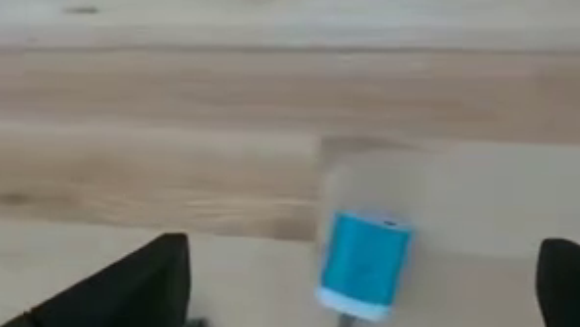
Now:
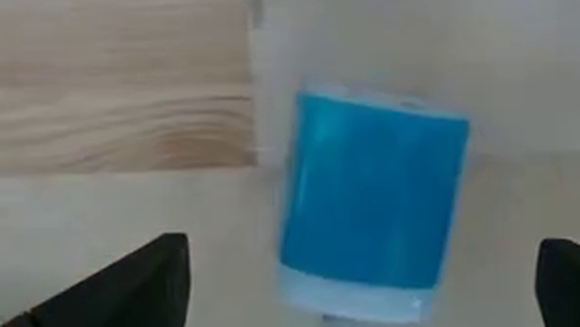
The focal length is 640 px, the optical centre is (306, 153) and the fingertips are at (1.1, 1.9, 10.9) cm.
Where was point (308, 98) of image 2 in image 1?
[340, 216]
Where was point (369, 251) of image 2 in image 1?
[358, 281]
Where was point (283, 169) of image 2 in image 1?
[328, 245]
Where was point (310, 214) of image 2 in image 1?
[337, 265]
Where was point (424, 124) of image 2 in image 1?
[386, 233]
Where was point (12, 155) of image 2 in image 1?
[198, 222]
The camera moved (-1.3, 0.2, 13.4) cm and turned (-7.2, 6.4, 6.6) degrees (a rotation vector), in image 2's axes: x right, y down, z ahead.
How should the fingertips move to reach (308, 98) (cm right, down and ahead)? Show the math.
In image 1: (340, 216)
Lens distortion: small
Corrected for the turn = (340, 216) rotated by (7.2, -6.4, -6.6) degrees = (271, 135)
Parallax in x = 271 - 308 = -37 px
Pixels from centre = 271 - 306 = -35 px
Depth = (focal length * move right - pixels from centre * move ahead) / parallax = (640 * (-1.3) - (-35) * 13.4) / (-37) = (-832 - (-469)) / (-37) = -363 / (-37) = 9.8 cm
Right of the camera = (x - centre x) * depth / focal length = (308 - 306) * 9.8 / 640 = 0.0 cm
Down from the camera = (y - centre y) * depth / focal length = (98 - 153) * 9.8 / 640 = -0.8 cm
Offset = (right, down, depth) - fingertips = (0.0, -0.8, 9.8) - (1.1, 1.9, 10.9) = (-1.1, -2.7, -1.1) cm
Would closing now pinch that exact spot? no
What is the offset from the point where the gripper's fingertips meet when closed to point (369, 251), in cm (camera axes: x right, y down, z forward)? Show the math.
In image 1: (358, 281)
Lens distortion: small
Corrected for the turn = (358, 281) rotated by (7.2, -6.4, -6.6) degrees = (296, 196)
Parallax in x = 296 - 369 = -73 px
Pixels from centre = 296 - 306 = -10 px
Depth = (focal length * move right - pixels from centre * move ahead) / parallax = (640 * (-1.3) - (-10) * 13.4) / (-73) = (-832 - (-134)) / (-73) = -698 / (-73) = 9.6 cm
Right of the camera = (x - centre x) * depth / focal length = (369 - 306) * 9.6 / 640 = 0.9 cm
Down from the camera = (y - centre y) * depth / focal length = (251 - 153) * 9.6 / 640 = 1.5 cm
Offset = (right, down, depth) - fingertips = (0.9, 1.5, 9.6) - (1.1, 1.9, 10.9) = (-0.2, -0.4, -1.3) cm
Would closing now pinch that exact spot? yes
